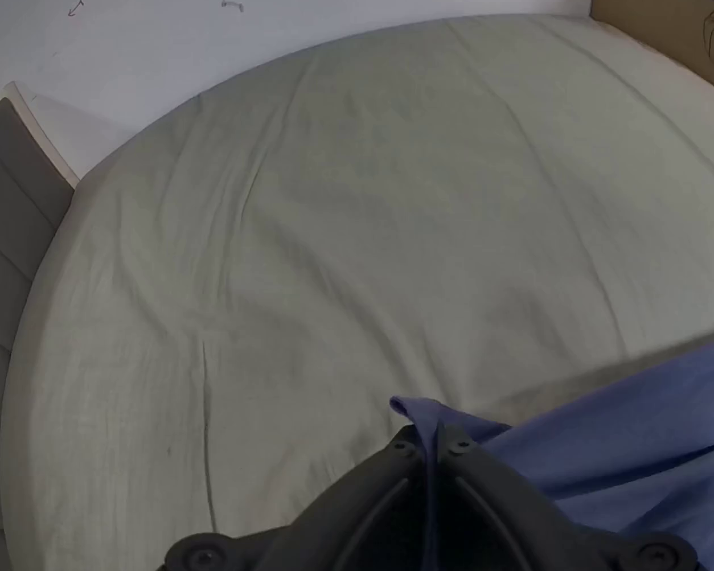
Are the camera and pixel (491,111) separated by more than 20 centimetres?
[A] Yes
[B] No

A

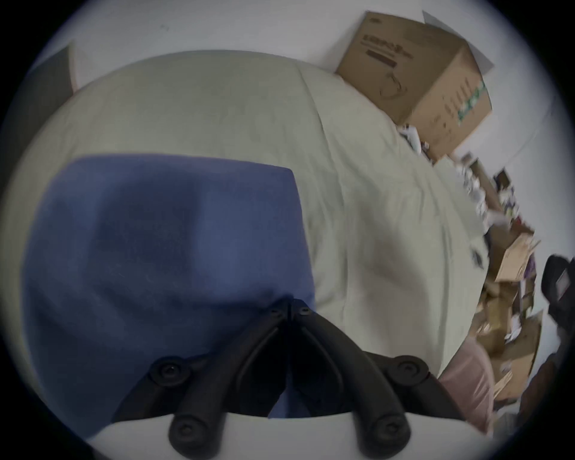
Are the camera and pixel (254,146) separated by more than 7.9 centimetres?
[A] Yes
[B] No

A

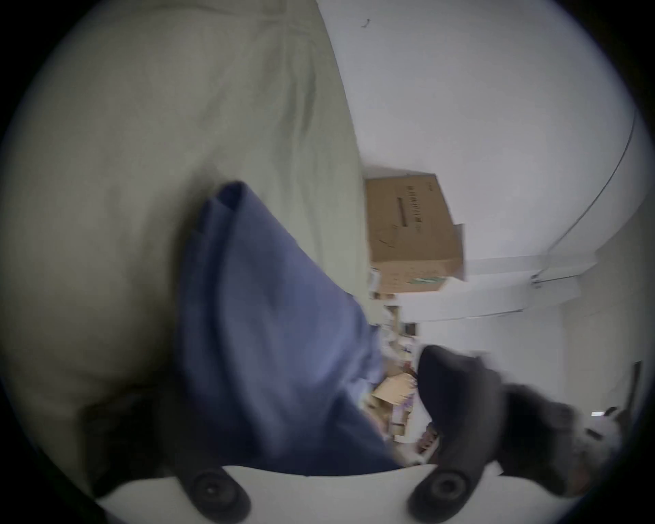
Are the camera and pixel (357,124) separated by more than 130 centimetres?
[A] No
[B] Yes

A

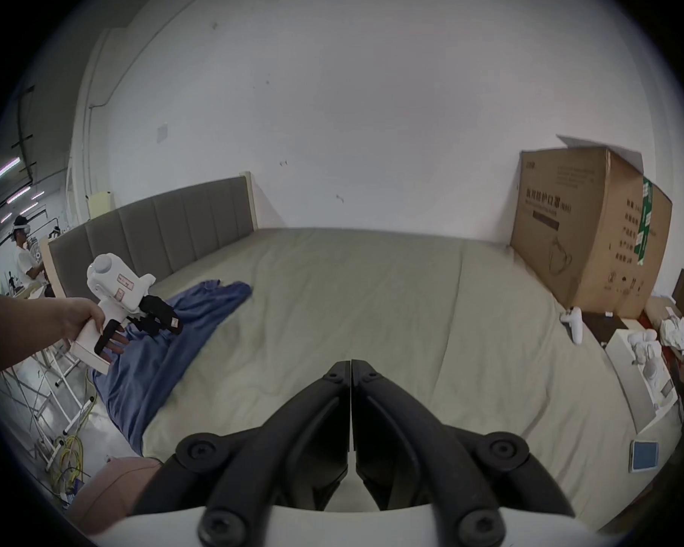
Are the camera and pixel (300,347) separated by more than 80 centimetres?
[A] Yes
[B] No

B

